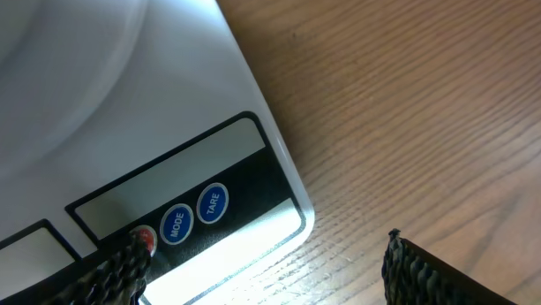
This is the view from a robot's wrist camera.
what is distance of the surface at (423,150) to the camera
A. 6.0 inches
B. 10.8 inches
A
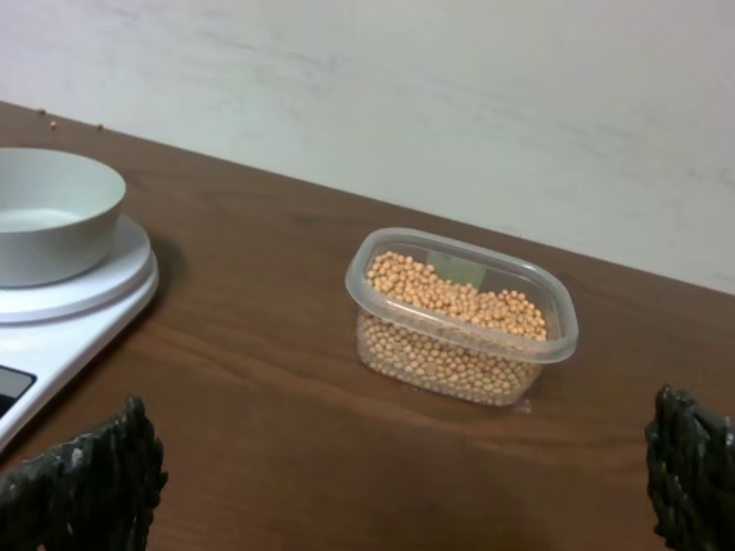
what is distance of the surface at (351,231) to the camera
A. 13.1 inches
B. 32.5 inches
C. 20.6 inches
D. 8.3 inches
C
